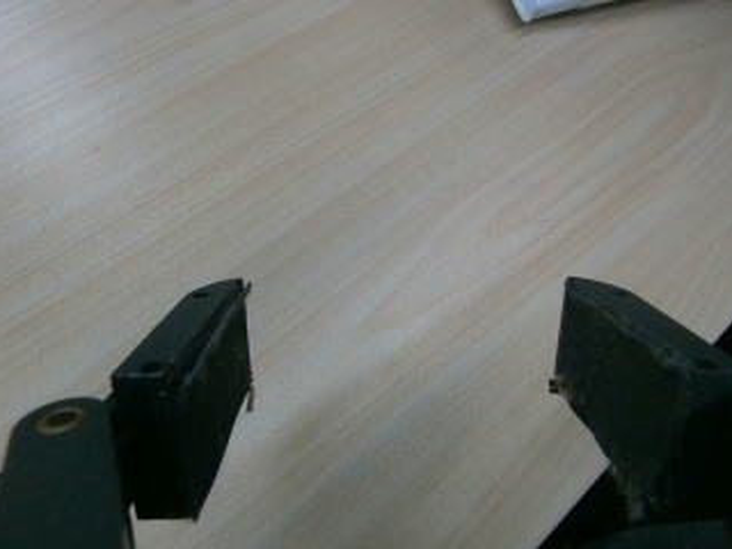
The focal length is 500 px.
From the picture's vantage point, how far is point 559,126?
0.601ft

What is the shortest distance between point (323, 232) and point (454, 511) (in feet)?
0.292

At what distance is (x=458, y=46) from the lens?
20.7 cm

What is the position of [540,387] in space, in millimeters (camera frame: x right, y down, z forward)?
(48, 31, 135)

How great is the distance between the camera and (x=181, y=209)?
16.6 centimetres

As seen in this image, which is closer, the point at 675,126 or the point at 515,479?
the point at 515,479

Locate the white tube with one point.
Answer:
(554,8)

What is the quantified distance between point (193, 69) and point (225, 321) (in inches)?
6.10

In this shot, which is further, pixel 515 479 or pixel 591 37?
pixel 591 37

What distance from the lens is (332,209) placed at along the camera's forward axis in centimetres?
16.5

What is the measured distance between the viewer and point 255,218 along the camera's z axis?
0.164 meters

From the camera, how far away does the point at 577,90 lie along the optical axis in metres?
0.193

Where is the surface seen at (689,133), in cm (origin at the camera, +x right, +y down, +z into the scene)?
(11.9, -5.2, 18.1)

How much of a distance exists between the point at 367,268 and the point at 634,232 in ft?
0.287

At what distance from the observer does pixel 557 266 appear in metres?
0.153

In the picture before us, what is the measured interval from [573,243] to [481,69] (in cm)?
8.6

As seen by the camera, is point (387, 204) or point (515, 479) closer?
point (515, 479)

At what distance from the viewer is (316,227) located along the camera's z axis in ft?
0.531
